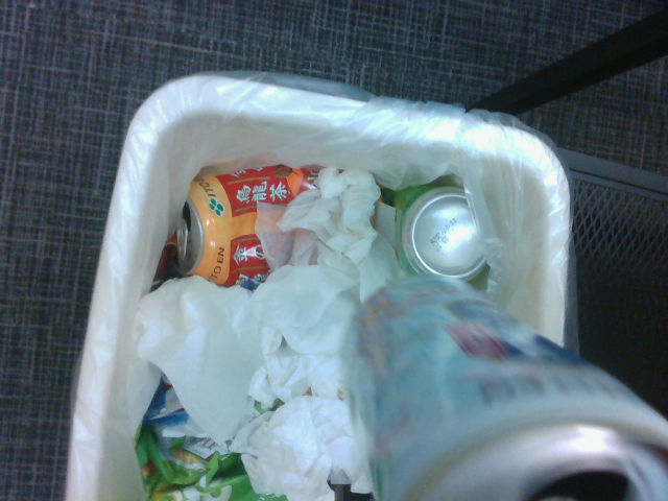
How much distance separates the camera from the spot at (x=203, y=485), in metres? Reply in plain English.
From the lens, the spot at (x=203, y=485) is about 0.39 metres away.

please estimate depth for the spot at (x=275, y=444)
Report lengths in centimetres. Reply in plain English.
From the lens, the spot at (x=275, y=444) is about 39 centimetres away.

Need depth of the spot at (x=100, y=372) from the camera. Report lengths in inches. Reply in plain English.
The distance between the lens and the spot at (x=100, y=372) is 11 inches.

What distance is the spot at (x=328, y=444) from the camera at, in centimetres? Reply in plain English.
The camera sees the spot at (x=328, y=444) at a depth of 39 centimetres.

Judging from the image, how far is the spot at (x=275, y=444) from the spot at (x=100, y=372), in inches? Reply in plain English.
Measured point to point, the spot at (x=275, y=444) and the spot at (x=100, y=372) are 5 inches apart.

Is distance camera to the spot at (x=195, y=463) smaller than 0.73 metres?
Yes

